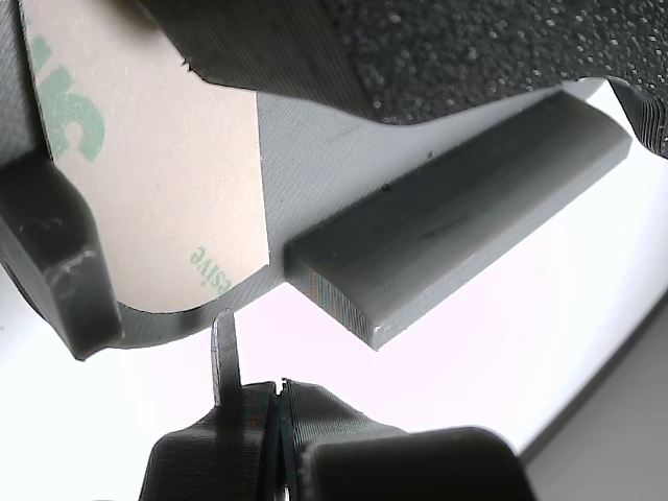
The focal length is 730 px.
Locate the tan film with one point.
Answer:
[157, 179]

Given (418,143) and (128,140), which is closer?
(128,140)

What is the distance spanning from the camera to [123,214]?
0.287ft

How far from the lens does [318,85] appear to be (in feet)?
0.204

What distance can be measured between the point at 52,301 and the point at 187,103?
1.37 inches

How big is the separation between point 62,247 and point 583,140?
4.81 inches

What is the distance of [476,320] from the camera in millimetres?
349

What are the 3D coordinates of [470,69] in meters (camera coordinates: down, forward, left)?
(-0.017, 0.060, -0.011)

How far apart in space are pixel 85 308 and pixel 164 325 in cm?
4.0

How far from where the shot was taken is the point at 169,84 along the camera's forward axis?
8.2cm

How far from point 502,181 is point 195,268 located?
6.4cm

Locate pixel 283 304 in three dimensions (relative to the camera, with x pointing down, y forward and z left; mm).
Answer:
(11, 222, 19)

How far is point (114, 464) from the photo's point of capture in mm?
202

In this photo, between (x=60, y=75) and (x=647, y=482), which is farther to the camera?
(x=647, y=482)

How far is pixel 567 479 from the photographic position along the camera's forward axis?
0.685 metres

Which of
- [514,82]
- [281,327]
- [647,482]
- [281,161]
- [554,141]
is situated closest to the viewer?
[514,82]

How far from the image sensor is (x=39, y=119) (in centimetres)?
7.2

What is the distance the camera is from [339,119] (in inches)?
4.42
